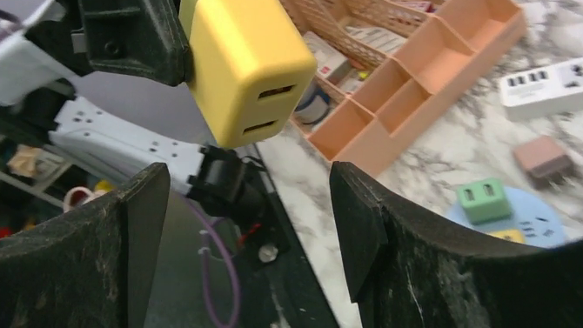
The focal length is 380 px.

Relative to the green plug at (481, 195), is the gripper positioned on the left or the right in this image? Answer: left
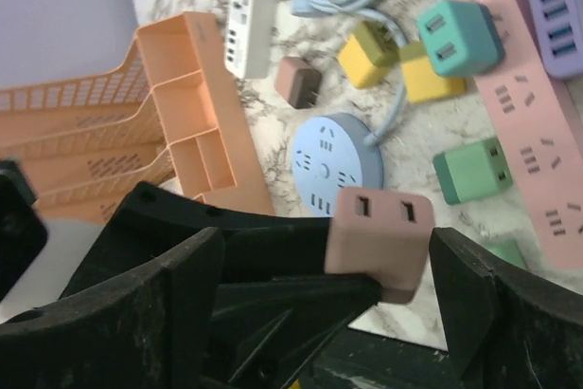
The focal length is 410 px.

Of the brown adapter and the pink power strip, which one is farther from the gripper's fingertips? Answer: the brown adapter
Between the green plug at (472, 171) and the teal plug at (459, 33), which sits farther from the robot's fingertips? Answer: the green plug
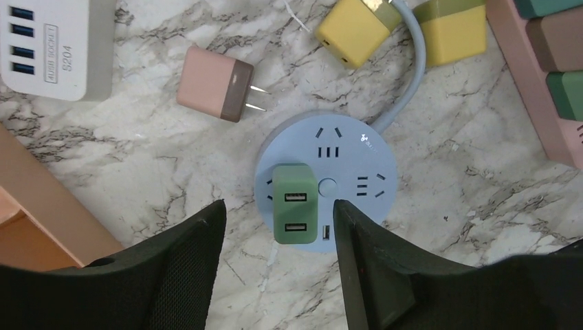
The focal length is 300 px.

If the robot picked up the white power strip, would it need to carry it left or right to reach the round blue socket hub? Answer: right
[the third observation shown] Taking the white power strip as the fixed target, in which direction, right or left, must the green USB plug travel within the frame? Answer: left
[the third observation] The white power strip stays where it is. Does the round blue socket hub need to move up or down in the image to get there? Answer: up
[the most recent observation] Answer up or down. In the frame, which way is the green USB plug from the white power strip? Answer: down
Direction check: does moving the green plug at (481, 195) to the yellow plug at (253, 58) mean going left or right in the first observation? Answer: left
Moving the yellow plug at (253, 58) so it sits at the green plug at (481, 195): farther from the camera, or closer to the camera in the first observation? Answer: farther
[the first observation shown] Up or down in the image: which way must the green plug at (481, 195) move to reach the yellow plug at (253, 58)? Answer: up
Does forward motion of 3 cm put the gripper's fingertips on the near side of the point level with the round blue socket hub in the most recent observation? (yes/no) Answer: yes
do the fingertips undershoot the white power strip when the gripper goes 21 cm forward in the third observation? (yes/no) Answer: no
